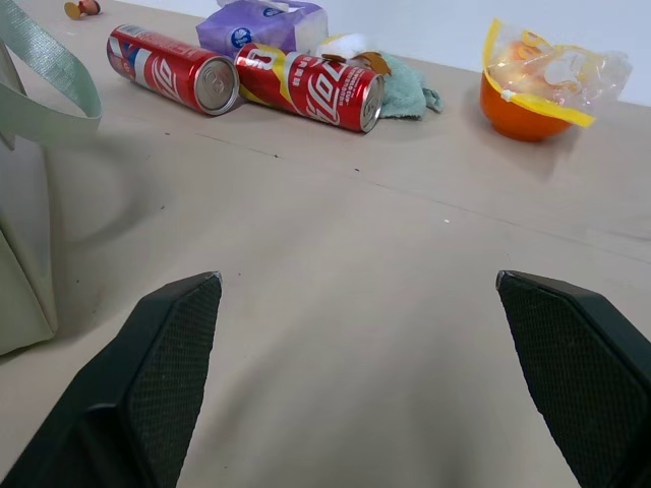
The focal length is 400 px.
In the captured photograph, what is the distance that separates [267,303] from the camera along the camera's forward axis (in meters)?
0.207

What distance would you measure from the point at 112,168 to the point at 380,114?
250 millimetres

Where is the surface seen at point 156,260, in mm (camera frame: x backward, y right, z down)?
(-228, -93, 9)

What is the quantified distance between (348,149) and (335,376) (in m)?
0.222

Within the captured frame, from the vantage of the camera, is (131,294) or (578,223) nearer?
(131,294)

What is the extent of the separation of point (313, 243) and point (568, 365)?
18.2cm

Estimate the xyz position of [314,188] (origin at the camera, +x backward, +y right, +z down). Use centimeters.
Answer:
(-29.6, -0.4, -4.1)

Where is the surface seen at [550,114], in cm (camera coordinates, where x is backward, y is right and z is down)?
(-31.9, 18.5, -10.4)

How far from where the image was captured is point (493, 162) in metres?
0.353

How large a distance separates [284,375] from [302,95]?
26.9 centimetres

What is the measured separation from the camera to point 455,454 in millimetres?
146

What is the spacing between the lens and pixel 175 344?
71 millimetres

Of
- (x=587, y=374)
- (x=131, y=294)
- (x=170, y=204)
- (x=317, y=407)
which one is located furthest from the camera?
(x=170, y=204)

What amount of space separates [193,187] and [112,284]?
9.9 cm

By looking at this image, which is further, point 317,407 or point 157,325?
point 317,407

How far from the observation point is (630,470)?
0.202ft

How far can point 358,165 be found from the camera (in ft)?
1.076

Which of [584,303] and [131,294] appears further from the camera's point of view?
[131,294]

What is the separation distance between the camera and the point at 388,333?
19.3 cm

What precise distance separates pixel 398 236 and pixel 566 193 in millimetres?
165

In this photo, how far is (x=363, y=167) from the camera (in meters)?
0.327

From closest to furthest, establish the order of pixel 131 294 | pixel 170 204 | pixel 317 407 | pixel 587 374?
pixel 587 374 → pixel 317 407 → pixel 131 294 → pixel 170 204

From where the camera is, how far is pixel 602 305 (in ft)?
0.241
